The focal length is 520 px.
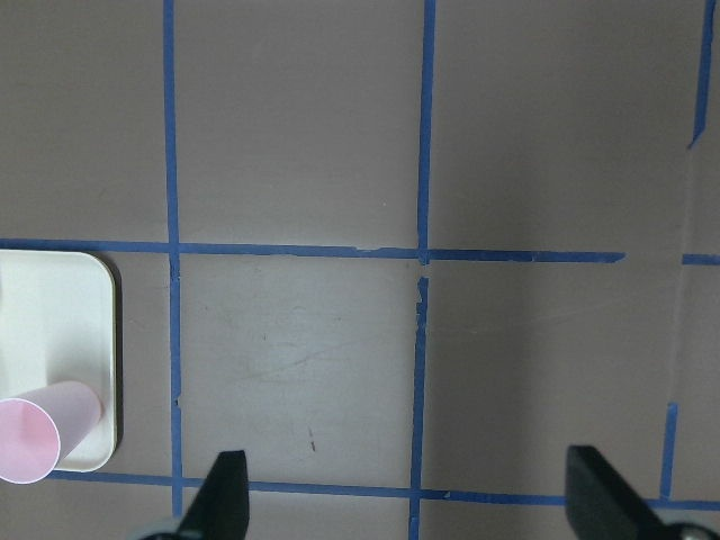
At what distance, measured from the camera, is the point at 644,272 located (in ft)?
1.58

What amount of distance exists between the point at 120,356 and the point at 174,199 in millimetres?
166

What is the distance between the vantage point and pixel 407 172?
48.3cm

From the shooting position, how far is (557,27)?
46.2 centimetres

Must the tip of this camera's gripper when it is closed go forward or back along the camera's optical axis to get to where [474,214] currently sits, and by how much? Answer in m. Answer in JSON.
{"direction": "forward", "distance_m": 0.324}

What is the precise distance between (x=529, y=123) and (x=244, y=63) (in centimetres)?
26.6

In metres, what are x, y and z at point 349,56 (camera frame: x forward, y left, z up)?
(0.474, 0.013, 0.196)

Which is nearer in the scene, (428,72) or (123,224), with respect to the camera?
(428,72)

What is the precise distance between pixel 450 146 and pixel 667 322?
260 millimetres

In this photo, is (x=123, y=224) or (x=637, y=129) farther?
(x=123, y=224)

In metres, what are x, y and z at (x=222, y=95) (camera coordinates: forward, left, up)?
(0.485, 0.131, 0.165)

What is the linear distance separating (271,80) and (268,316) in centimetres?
22.2

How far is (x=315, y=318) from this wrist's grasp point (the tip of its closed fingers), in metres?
0.35

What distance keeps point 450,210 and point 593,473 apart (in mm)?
373

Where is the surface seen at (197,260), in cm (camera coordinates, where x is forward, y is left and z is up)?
(50.4, 16.0, 1.1)

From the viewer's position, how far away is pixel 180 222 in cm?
50.1

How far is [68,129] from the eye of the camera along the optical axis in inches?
19.56

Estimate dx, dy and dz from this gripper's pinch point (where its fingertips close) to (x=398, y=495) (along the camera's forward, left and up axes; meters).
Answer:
(0.358, -0.023, -0.165)

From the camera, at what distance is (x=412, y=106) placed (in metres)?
0.48

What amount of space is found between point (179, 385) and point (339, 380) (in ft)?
0.52

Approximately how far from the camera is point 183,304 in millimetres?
510

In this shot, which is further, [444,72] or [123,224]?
[123,224]

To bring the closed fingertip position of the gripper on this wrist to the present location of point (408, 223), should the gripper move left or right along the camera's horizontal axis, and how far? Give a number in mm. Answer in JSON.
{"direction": "right", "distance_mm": 30}

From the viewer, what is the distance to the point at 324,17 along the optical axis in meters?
0.47

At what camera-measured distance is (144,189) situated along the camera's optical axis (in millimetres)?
499
